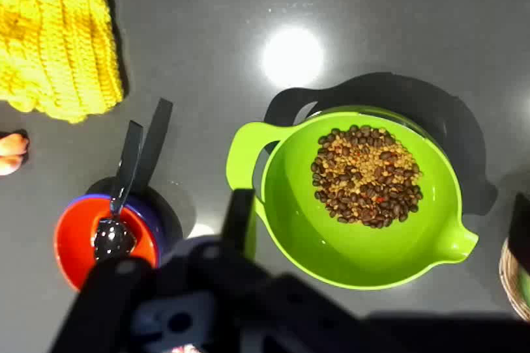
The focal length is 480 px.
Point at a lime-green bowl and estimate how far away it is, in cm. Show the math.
Pixel: (359, 257)
Opposite edges: (339, 111), (363, 289)
Size in the image = sqrt((363 - 339)**2 + (289 - 111)**2) = 180 px
Real size ~ 18.3 cm
Depth = focal length * real size / size in the image = 480 * 18.3 / 180 = 48.8 cm
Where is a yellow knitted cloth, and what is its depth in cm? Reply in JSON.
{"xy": [38, 17], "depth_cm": 50.0}
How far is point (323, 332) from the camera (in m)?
0.082
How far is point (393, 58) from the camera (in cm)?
47.9
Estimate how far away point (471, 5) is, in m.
0.447
